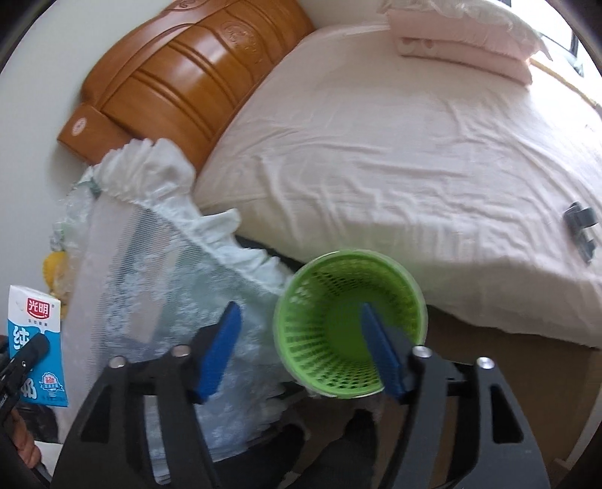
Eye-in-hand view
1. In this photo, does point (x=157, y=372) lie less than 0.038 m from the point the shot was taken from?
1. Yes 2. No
2
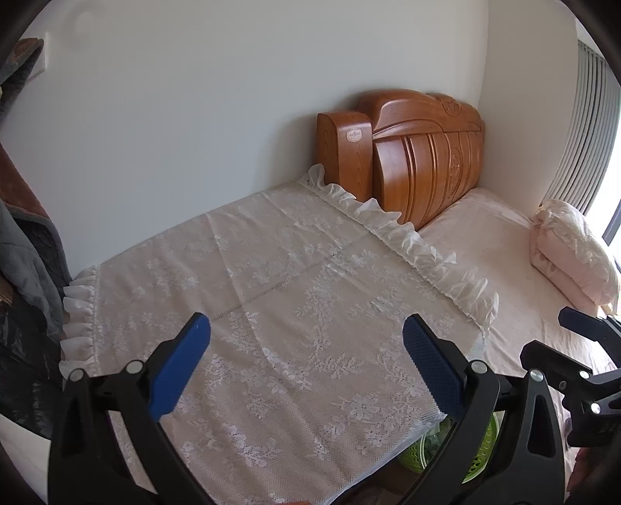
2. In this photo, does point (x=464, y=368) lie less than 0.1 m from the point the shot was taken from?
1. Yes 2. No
1
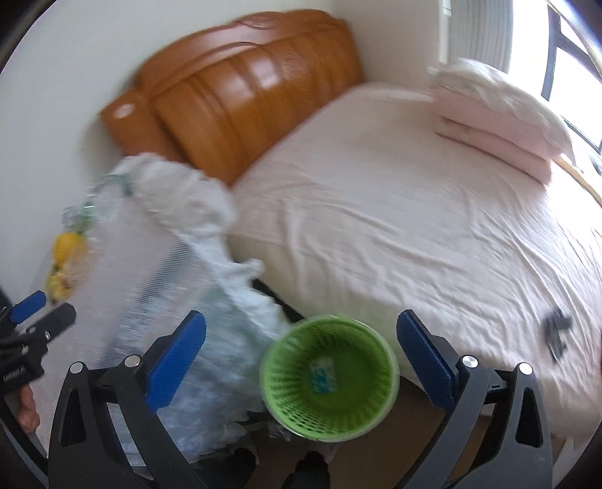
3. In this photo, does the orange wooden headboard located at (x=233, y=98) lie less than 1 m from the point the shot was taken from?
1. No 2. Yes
2
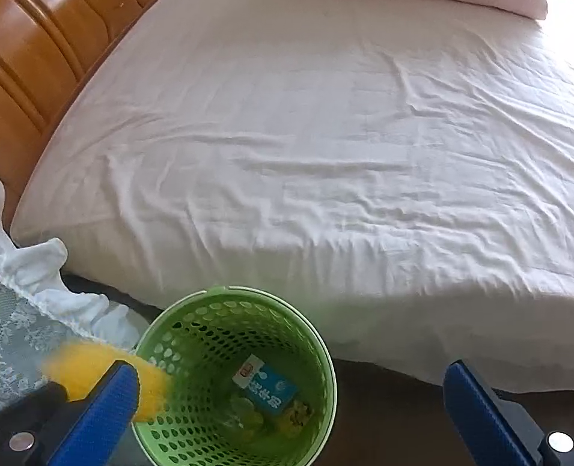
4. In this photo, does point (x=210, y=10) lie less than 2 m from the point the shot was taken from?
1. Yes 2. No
1
